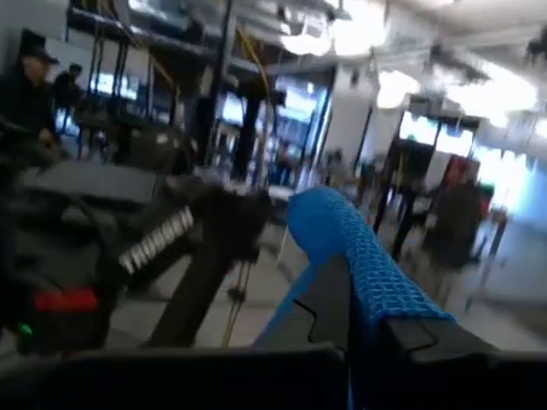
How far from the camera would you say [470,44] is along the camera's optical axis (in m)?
3.990

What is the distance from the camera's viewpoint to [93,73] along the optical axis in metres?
4.524

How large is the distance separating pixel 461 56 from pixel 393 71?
802mm

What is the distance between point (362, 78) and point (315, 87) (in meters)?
0.612

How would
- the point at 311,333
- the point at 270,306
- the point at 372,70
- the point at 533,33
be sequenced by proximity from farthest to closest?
the point at 372,70 → the point at 533,33 → the point at 270,306 → the point at 311,333

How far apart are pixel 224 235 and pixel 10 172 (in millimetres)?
899

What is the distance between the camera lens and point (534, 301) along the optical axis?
13.419ft

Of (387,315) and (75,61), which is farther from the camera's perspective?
(75,61)

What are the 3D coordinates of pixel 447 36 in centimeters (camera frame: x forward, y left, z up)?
(416.0, -193.1, 187.2)

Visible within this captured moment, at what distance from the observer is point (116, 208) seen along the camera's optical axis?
2.933 feet

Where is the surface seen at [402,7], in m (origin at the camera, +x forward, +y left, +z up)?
(4.175, -1.423, 2.179)

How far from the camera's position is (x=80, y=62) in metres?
4.516

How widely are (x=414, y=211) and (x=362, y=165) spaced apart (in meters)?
0.926

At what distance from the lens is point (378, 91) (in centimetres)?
481.1

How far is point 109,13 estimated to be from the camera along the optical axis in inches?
174.22

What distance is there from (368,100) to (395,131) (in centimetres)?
51.8

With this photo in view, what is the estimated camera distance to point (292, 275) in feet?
12.200

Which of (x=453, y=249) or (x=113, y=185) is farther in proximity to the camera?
(x=453, y=249)

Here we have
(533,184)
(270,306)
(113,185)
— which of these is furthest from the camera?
(533,184)

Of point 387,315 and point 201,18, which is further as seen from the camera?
point 201,18

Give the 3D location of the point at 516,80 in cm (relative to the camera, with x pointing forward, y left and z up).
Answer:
(417.3, -275.6, 141.8)

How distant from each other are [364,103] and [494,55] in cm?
154.4

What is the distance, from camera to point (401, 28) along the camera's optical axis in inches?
169.24
